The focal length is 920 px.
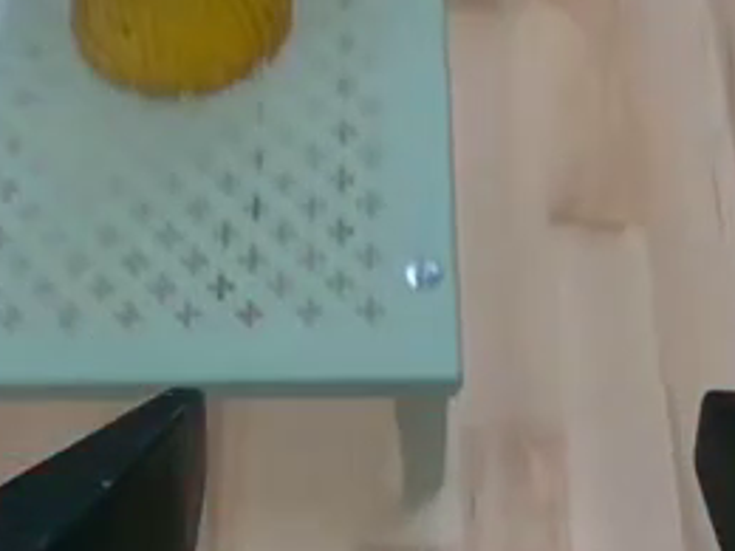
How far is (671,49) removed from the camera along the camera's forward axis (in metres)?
0.501

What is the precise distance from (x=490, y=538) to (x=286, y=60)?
0.218 m

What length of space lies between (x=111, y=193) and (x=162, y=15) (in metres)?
0.051

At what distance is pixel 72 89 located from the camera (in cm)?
27.1

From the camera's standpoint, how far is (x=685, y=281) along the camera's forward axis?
0.437 m

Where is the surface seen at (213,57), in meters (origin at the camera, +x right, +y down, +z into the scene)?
(-0.044, -0.062, 0.263)

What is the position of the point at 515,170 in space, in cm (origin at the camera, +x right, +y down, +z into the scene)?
(7.6, -5.4, 46.9)

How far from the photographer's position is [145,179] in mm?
257

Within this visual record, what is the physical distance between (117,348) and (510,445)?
0.216 metres

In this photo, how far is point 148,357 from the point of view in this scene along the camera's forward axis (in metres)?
0.233

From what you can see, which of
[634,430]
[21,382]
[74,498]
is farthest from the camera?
[634,430]

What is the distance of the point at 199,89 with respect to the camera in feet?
0.876

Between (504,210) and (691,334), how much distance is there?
10.7 cm

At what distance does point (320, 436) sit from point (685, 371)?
168mm

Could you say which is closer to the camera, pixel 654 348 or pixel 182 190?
pixel 182 190

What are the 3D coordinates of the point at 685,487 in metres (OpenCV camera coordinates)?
(0.136, 0.091, 0.391)

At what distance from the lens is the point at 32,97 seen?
269 mm

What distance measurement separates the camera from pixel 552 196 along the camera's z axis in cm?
46.1

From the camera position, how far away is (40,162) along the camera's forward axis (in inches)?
10.22

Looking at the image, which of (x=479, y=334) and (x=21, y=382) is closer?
(x=21, y=382)

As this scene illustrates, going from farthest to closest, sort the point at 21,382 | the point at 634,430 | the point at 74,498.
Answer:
the point at 634,430
the point at 21,382
the point at 74,498

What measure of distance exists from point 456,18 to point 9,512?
47.5cm

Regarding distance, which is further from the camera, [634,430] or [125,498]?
[634,430]
